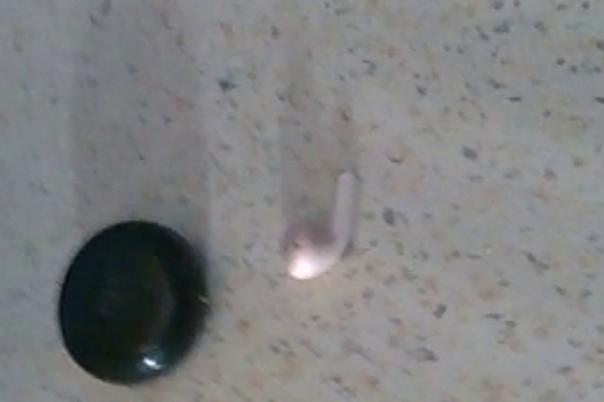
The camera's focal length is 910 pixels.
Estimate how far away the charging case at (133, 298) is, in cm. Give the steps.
Actual span ≈ 4.7 cm
Edges: (133, 221), (133, 384)
Apparent span = 384 - 221 = 163 px
Distance = focal length * actual span / apparent span = 910 * 4.7 / 163 = 26.2 cm
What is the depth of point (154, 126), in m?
0.298
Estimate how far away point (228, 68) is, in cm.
28.7
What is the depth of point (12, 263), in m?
0.318
